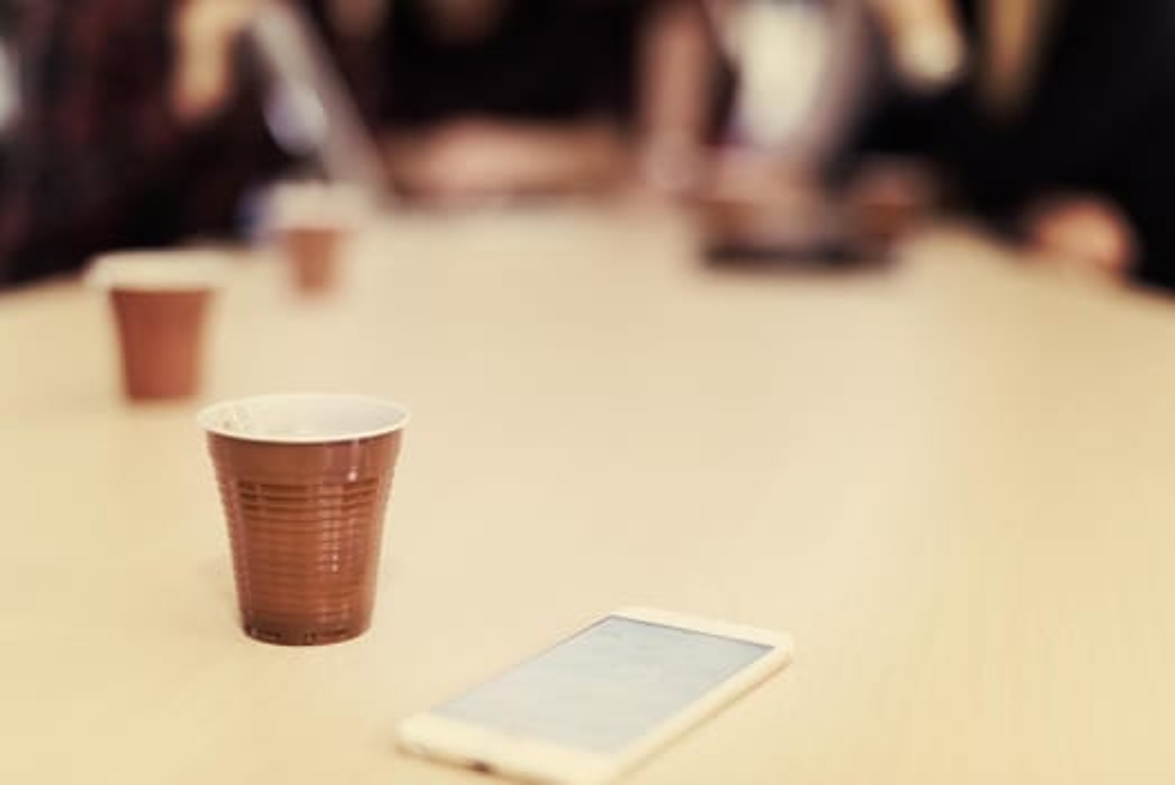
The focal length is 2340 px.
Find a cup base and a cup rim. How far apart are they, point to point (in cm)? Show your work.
Cup base: at (301, 633), depth ≈ 77.8 cm
Cup rim: at (335, 436), depth ≈ 76.2 cm
Gap in the image plane ≈ 6.7 cm
Depth gap = 77.8 - 76.2 = 1.6 cm
Distance = sqrt(gap in the image plane^2 + depth gap^2) = sqrt(6.7^2 + 1.6^2) = 6.9 cm
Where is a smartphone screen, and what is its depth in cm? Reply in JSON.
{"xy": [604, 685], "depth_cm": 73.1}
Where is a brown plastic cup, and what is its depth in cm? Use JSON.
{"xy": [306, 508], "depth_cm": 75.7}
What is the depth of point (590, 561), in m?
0.890
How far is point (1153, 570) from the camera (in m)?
0.907
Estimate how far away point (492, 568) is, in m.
0.880
